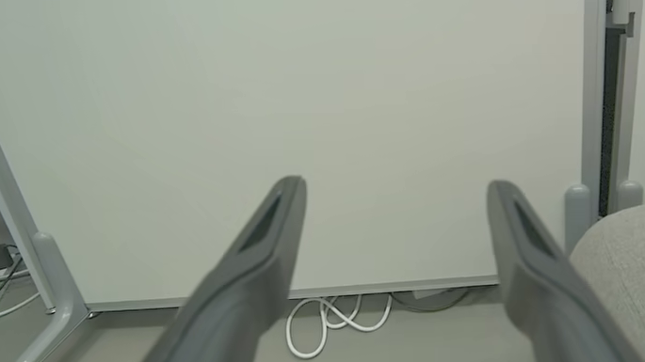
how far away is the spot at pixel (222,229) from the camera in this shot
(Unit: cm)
84.8 cm
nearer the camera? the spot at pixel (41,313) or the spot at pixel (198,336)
The spot at pixel (198,336)
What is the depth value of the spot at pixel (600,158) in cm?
65.7 cm
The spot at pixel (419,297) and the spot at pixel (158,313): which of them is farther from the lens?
The spot at pixel (158,313)
